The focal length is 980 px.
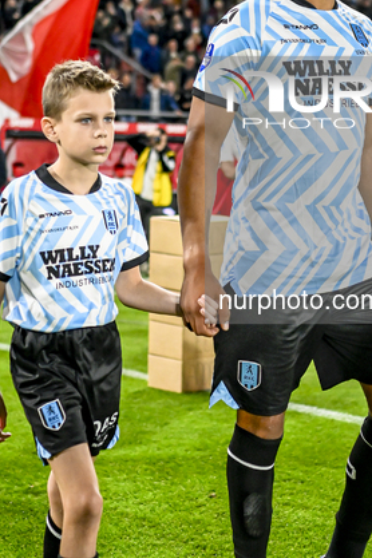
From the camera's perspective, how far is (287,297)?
2.92 meters

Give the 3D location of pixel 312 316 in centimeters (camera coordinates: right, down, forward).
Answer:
(38, 11, 295)

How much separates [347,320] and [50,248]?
0.91 meters

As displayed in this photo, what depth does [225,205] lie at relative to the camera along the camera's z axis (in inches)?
393

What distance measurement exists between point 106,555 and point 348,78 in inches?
81.1

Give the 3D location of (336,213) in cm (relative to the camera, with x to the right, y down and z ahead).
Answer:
(46, -20, 297)

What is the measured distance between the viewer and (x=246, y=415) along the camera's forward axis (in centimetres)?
300

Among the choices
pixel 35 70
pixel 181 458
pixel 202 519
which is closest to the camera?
pixel 202 519

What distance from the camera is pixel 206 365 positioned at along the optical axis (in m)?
6.58

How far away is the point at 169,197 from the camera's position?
12303 mm

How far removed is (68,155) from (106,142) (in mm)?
117

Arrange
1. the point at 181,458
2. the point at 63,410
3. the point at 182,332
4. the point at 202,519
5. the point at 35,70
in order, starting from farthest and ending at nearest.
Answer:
the point at 35,70, the point at 182,332, the point at 181,458, the point at 202,519, the point at 63,410

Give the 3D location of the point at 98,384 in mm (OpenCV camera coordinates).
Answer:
(-249, 298, 2839)

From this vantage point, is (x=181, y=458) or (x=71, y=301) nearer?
(x=71, y=301)

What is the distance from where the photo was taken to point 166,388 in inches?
259

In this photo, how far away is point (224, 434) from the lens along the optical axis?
551 centimetres

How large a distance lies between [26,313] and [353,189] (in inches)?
41.9

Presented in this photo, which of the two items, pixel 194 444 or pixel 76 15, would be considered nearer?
pixel 194 444

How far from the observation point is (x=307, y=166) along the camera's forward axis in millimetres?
2915

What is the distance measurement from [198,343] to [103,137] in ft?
12.5

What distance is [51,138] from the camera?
2.97 m

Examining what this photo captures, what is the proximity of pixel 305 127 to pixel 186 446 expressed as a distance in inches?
109

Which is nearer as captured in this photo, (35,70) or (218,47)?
(218,47)
